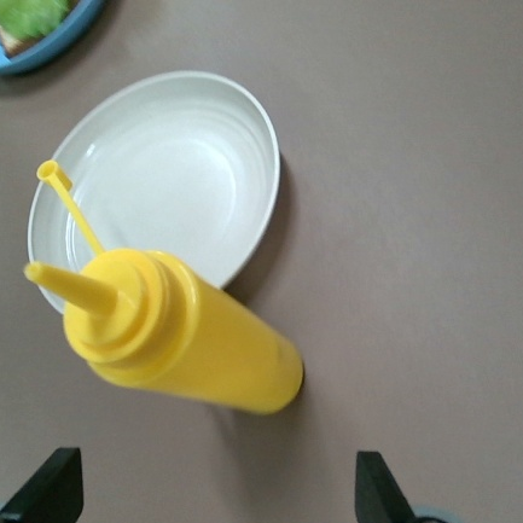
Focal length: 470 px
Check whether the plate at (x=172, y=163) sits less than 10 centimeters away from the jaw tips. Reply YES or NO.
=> NO
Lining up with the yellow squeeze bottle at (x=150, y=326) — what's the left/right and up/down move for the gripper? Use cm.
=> 2.0 centimeters to the left, then 5.2 centimeters up
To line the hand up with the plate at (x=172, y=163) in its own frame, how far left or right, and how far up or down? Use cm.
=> 4.9 centimeters to the left, then 13.3 centimeters up
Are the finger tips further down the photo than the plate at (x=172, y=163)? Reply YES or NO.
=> YES
